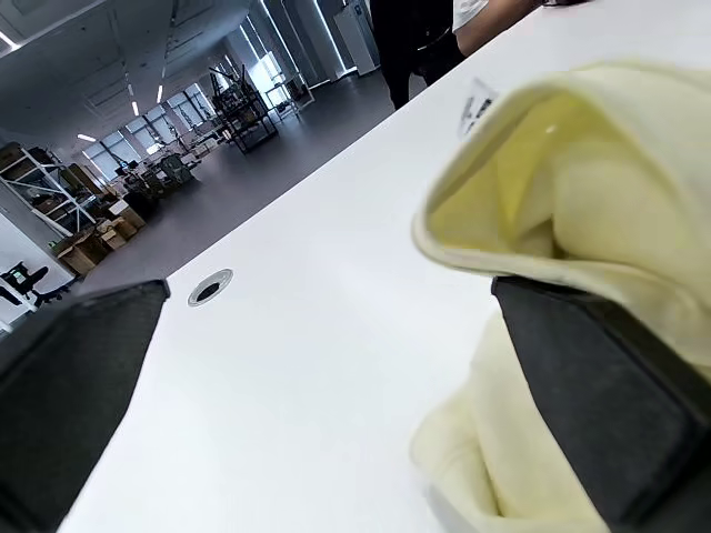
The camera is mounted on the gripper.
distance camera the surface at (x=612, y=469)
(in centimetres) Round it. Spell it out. five centimetres
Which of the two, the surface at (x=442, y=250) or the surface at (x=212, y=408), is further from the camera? the surface at (x=212, y=408)
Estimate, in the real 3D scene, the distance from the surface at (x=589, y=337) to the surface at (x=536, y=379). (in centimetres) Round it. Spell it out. two centimetres
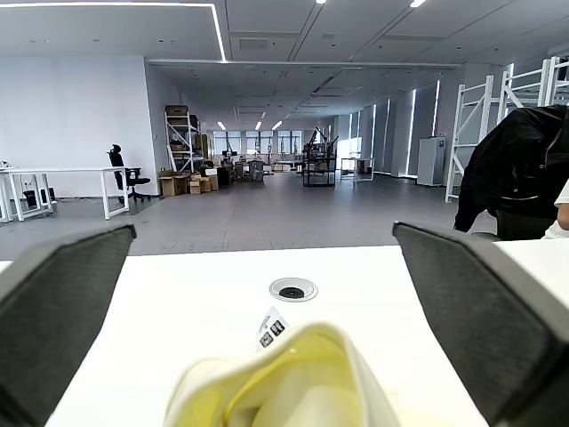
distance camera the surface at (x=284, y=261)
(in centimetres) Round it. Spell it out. forty-nine centimetres
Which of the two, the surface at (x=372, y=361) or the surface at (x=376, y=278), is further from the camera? the surface at (x=376, y=278)
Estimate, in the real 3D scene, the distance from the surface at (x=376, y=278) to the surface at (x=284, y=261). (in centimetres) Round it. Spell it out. sixteen centimetres
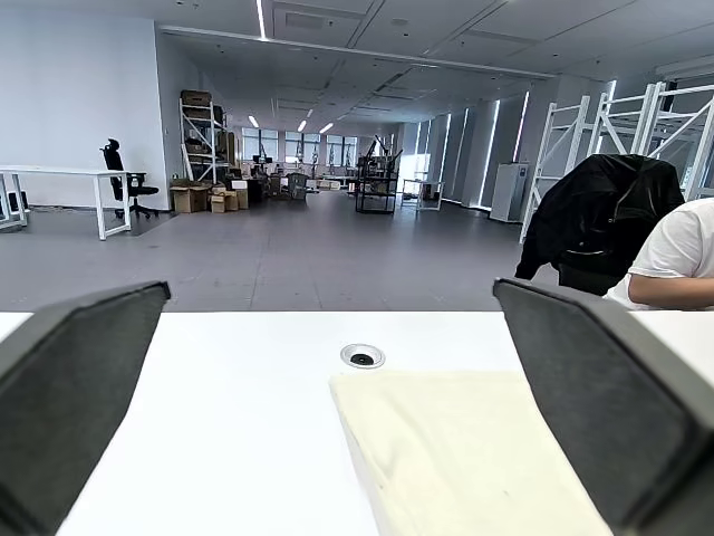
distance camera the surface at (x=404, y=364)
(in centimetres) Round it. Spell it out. forty-eight centimetres
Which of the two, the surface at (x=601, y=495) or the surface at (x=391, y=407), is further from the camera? the surface at (x=391, y=407)
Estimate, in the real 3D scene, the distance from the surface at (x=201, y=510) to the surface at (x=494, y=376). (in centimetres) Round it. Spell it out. thirty-eight centimetres
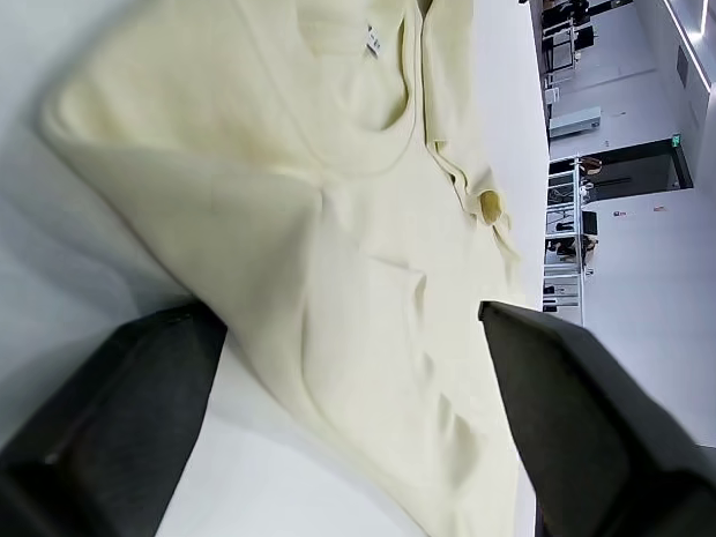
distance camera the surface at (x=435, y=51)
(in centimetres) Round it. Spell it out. twenty-three centimetres
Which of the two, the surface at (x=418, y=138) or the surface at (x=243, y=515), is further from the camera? the surface at (x=418, y=138)
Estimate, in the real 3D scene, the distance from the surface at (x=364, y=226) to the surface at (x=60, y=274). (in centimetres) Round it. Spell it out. ten centimetres
